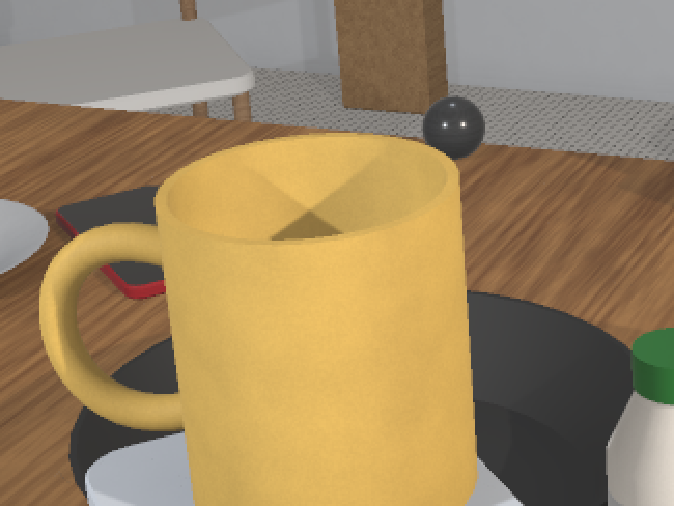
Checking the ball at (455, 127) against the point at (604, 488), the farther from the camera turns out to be the ball at (455, 127).
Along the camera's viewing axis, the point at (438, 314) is 423 millimeters out.
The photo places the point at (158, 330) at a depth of 906 millimeters.
